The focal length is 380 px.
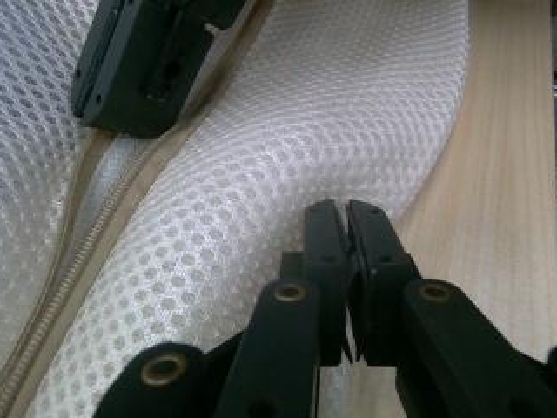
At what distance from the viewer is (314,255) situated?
3.19 inches

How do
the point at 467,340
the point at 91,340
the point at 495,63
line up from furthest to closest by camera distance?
the point at 495,63
the point at 91,340
the point at 467,340

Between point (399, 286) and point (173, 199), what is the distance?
64 mm

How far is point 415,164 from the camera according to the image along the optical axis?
13.0 centimetres

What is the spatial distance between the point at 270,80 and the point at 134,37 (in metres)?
0.05

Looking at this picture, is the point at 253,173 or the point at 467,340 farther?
the point at 253,173

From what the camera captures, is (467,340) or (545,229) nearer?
(467,340)

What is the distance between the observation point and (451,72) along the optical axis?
153mm

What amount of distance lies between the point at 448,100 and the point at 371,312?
111 millimetres

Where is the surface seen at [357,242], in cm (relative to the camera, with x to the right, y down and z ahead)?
(1.9, 0.8, 8.9)

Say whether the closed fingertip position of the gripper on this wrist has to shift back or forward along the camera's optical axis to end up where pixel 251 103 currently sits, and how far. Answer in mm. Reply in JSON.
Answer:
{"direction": "forward", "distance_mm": 29}

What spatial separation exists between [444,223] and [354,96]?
0.06m

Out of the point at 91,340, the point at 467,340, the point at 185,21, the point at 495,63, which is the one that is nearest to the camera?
the point at 467,340

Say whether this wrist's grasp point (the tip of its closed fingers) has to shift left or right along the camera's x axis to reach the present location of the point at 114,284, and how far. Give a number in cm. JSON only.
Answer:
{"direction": "left", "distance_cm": 5.9}

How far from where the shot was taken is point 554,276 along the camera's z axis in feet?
0.44

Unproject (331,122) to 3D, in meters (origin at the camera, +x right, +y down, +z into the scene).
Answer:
(0.019, -0.030, 0.132)

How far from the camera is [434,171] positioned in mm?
150

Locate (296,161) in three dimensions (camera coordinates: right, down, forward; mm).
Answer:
(6, -15, 117)

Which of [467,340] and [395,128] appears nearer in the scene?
[467,340]

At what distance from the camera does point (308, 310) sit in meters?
0.06

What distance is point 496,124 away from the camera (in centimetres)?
16.2

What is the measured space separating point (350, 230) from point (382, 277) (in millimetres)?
27

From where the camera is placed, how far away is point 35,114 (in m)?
0.15

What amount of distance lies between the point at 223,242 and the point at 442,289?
0.05 meters

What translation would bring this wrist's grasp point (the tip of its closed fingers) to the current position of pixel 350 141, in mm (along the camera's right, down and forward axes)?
(7, -30, 15)

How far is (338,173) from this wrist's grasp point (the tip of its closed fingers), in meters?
0.02

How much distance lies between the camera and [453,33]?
0.16 metres
